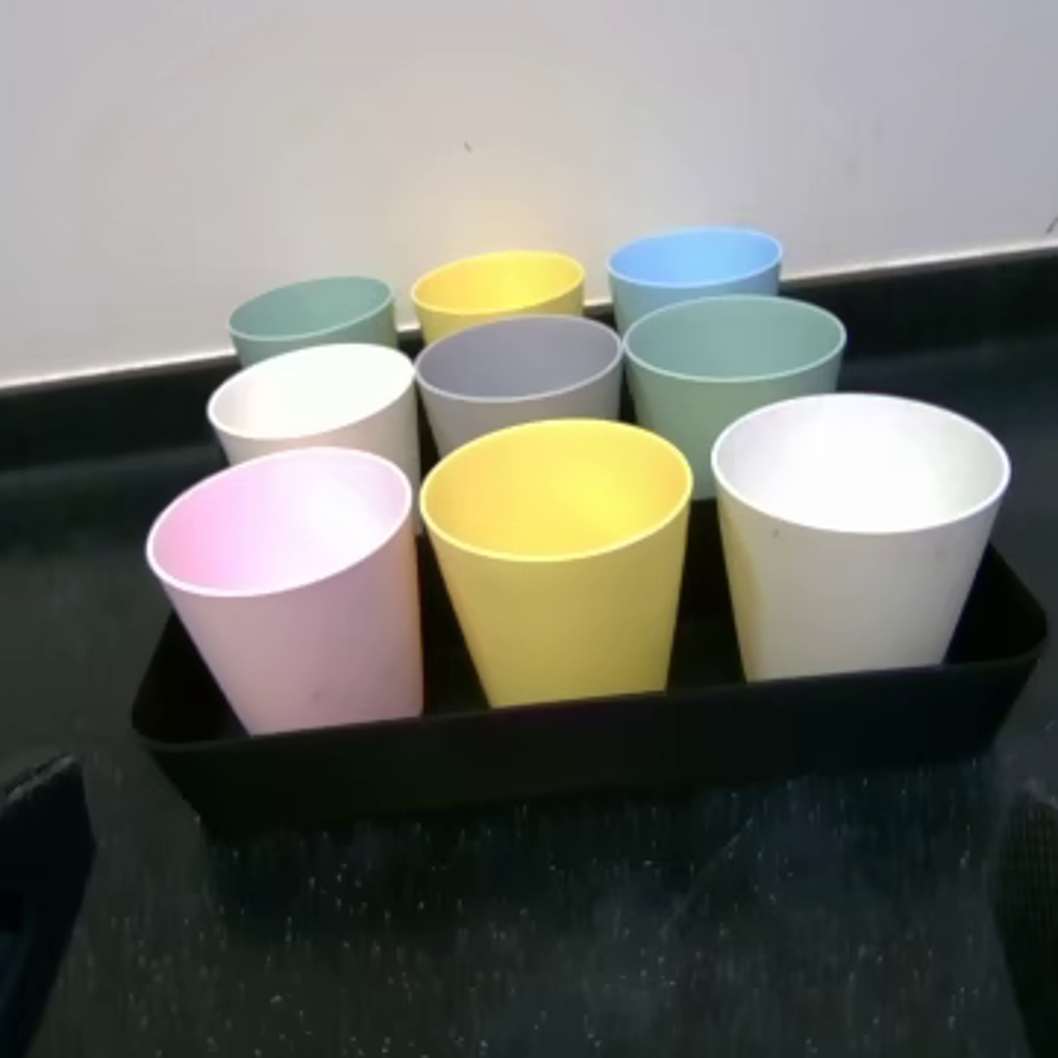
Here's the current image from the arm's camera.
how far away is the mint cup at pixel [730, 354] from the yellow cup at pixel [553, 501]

4 in

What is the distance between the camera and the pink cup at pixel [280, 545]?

12 in

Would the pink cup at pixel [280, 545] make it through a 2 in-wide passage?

No

